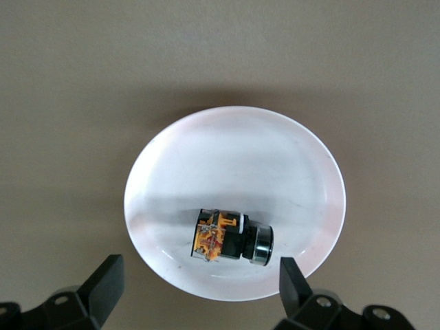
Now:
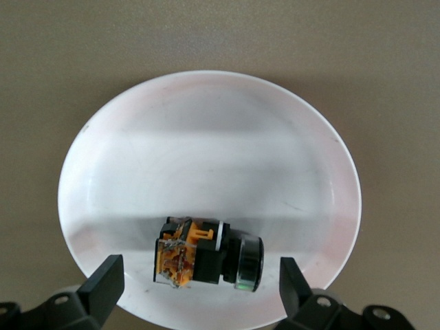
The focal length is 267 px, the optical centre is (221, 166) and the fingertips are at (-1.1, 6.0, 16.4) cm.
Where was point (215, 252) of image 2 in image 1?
[239, 235]
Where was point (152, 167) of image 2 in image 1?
[192, 171]
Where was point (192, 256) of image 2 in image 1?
[222, 237]
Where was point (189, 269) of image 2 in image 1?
[218, 247]
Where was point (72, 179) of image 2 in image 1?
[135, 179]
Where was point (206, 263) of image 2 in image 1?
[231, 243]
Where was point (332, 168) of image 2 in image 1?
[325, 176]
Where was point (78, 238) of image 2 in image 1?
[133, 222]
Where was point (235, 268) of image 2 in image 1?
[252, 248]
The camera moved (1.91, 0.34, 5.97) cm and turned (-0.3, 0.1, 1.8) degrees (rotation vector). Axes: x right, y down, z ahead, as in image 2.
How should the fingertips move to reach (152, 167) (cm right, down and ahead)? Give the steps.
Match in image 1: (192, 171)
Lens distortion: small
With the camera's turn undone = (192, 171) rotated by (0.3, -0.1, -1.8) degrees = (192, 171)
Disparity in x = 192 - 152 = 40 px
Pixels from centre = 192 - 221 = -29 px
Depth = (focal length * move right - pixels from centre * move ahead) / disparity = (267 * 1.91 - (-29) * 5.97) / 40 = (509.97 - (-173.13)) / 40 = 683.1 / 40 = 17.1 cm
Right of the camera = (x - centre x) * depth / focal length = (152 - 221) * 17.1 / 267 = -4.4 cm
Down from the camera = (y - centre y) * depth / focal length = (167 - 166) * 17.1 / 267 = 0.1 cm
Offset = (right, down, depth) - fingertips = (-4.4, 0.1, 17.1) - (-1.1, 6.0, 16.4) = (-3.3, -5.9, 0.7) cm
Between the fingers? no
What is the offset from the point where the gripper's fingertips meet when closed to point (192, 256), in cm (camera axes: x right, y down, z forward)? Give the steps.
Match in image 1: (222, 237)
Lens distortion: small
With the camera's turn undone = (222, 237) rotated by (0.3, -0.1, -1.8) degrees = (224, 235)
Disparity in x = 224 - 192 = 32 px
Pixels from centre = 224 - 221 = 3 px
Depth = (focal length * move right - pixels from centre * move ahead) / disparity = (267 * 1.91 - 3 * 5.97) / 32 = (509.97 - 17.91) / 32 = 492.06 / 32 = 15.4 cm
Right of the camera = (x - centre x) * depth / focal length = (192 - 221) * 15.4 / 267 = -1.7 cm
Down from the camera = (y - centre y) * depth / focal length = (256 - 166) * 15.4 / 267 = 5.2 cm
Offset = (right, down, depth) - fingertips = (-1.7, 5.2, 15.4) - (-1.1, 6.0, 16.4) = (-0.6, -0.8, -1.0) cm
Between the fingers? yes
